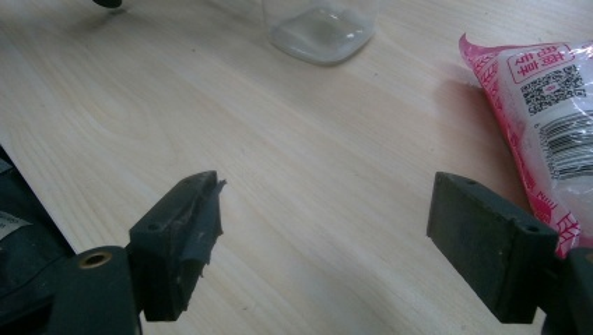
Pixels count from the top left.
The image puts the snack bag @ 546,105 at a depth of five inches.
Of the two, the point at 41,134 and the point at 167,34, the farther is the point at 167,34.
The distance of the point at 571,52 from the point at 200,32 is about nine inches.
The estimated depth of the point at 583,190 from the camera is five inches.
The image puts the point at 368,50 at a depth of nine inches.
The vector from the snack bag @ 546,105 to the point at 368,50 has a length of five inches.
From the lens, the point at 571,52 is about six inches away.
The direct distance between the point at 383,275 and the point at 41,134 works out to nine inches.
